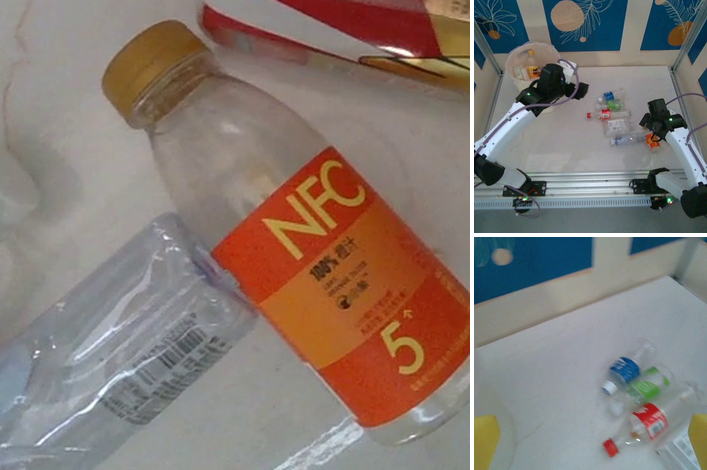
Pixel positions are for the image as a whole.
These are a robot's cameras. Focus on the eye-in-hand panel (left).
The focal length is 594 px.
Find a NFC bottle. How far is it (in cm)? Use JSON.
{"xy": [345, 285], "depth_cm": 18.0}
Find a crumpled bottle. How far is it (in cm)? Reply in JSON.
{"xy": [89, 368], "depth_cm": 20.2}
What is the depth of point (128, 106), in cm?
21.0
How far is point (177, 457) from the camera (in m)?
0.239
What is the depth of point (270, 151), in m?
0.197
